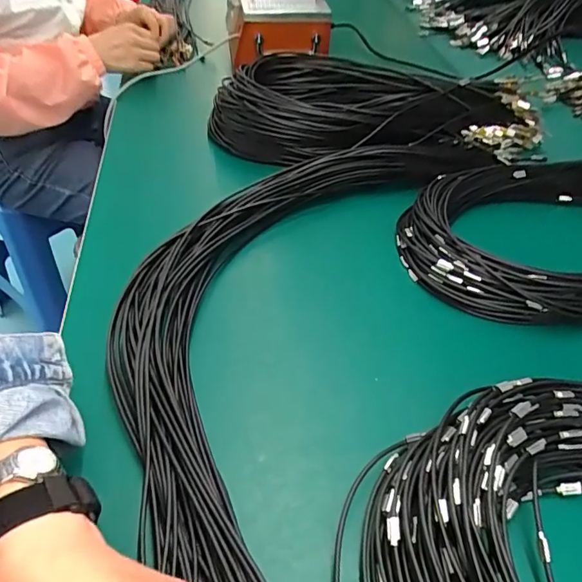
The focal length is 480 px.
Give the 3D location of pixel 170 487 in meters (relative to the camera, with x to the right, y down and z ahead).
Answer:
(-0.084, 0.137, 0.338)

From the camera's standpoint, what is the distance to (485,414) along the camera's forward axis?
35.4 cm

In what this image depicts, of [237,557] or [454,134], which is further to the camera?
[454,134]

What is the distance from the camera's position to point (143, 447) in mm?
358

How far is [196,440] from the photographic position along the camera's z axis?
0.359m

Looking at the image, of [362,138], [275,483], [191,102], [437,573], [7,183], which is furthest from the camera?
[7,183]

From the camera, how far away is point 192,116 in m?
0.709

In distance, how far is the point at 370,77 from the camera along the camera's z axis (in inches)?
29.92

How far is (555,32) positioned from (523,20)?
71 millimetres

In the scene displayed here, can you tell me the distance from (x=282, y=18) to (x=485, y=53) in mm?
486

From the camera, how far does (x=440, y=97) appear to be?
0.701m

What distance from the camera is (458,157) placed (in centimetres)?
66.2

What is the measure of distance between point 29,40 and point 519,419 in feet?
2.839

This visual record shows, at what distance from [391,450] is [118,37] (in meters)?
0.792

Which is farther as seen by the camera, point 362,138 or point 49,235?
point 49,235

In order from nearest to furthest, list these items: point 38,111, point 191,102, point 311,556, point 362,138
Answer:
point 311,556
point 362,138
point 191,102
point 38,111

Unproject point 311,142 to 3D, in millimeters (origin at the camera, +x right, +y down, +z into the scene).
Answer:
(28, -206, 671)

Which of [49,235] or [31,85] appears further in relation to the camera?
[49,235]

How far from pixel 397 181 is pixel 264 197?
0.589 ft

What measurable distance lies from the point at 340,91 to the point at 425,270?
1.274 feet

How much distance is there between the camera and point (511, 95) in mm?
713

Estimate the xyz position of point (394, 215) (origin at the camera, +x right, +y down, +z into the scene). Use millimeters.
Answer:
(129, -94, 598)

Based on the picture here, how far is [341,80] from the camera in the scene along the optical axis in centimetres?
77.1
